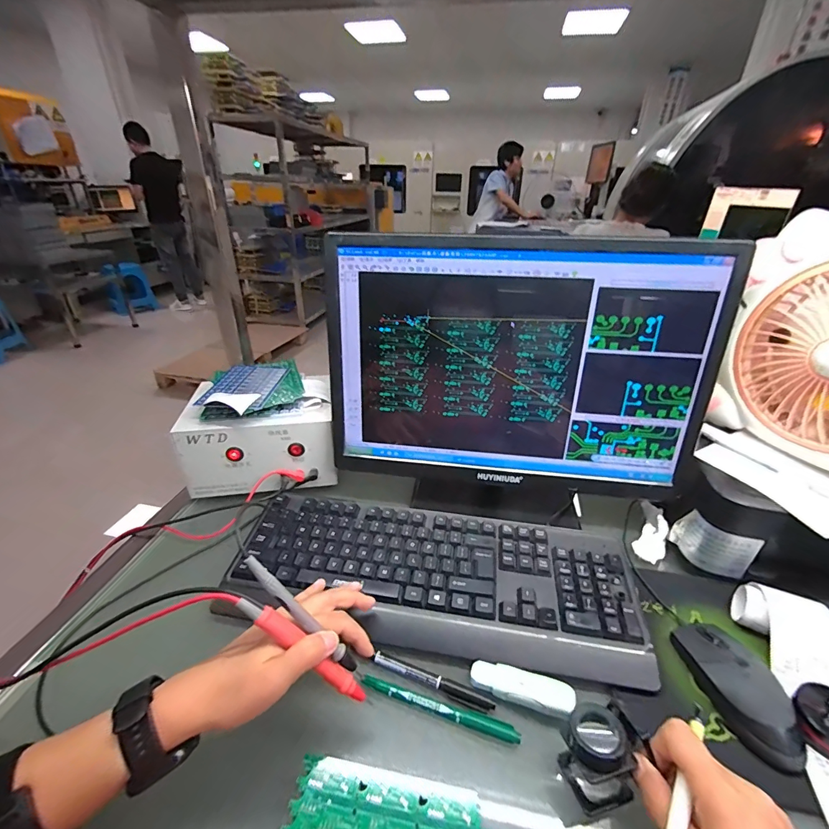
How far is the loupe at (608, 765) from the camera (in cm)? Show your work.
Edges: (594, 702), (594, 815)
Physical size across the line of sight ≈ 8.3 cm
Size in the image = 815 - 702 = 113 px
Focal length ≈ 400 px
Depth = focal length × physical size / size in the image = 400 × 8.3 / 113 = 29.4 cm
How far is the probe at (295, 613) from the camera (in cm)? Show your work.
Edges: (243, 559), (356, 669)
Physical size across the line of sight ≈ 12.2 cm
Size in the image = √((356 - 243)² + (669 - 559)²) = 158 px
Depth = focal length × physical size / size in the image = 400 × 12.2 / 158 = 30.9 cm
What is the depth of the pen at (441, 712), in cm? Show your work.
Edges: (360, 678), (520, 738)
Physical size across the line of sight ≈ 14.5 cm
Size in the image = √((520 - 360)² + (738 - 678)²) = 171 px
Depth = focal length × physical size / size in the image = 400 × 14.5 / 171 = 33.9 cm
